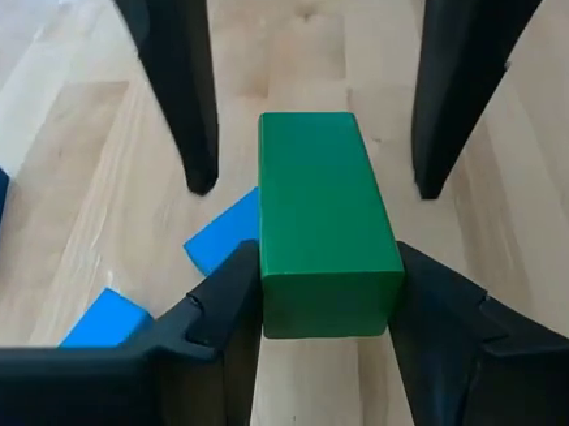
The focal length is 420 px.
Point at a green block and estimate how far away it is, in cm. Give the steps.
Position in the image: (331, 262)
Edges: (261, 226), (389, 223)
Apparent size = √((389 − 261)² + (226 − 223)²) = 128 px
True size ≈ 2.8 cm
Depth = focal length × true size ÷ apparent size = 420 × 2.8 ÷ 128 = 9.2 cm
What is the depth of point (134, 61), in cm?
29.0
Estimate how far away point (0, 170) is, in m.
0.23
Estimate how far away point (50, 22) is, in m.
0.33
